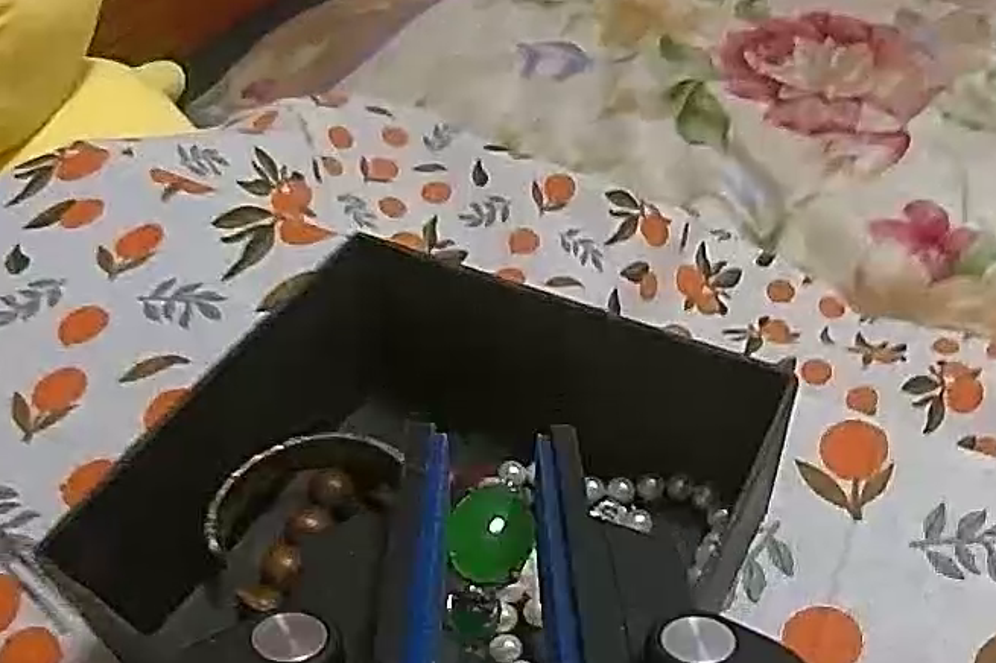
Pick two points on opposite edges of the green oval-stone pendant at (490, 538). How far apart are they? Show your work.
Real size ≈ 1.4 cm
Opposite edges: (490, 485), (490, 586)
Apparent size = 586 - 485 = 101 px
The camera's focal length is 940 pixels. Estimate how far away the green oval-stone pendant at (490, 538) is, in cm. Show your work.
Depth = focal length × real size / apparent size = 940 × 1.4 / 101 = 13.0 cm
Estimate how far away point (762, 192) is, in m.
0.80
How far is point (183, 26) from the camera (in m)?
1.04
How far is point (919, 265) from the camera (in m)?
0.70
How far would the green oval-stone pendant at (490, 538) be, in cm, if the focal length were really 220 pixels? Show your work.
Depth = focal length × real size / apparent size = 220 × 1.4 / 101 = 3.0 cm
